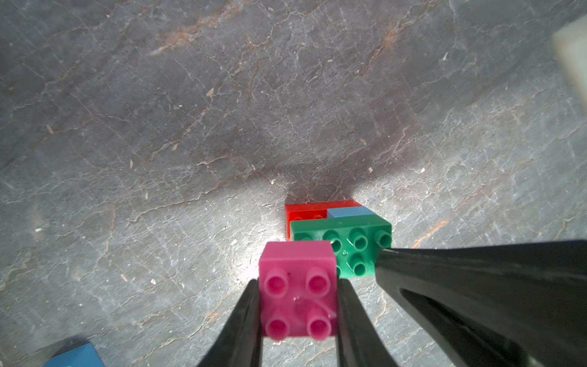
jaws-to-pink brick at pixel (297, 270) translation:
Right 0 cm / up 2 cm / back 0 cm
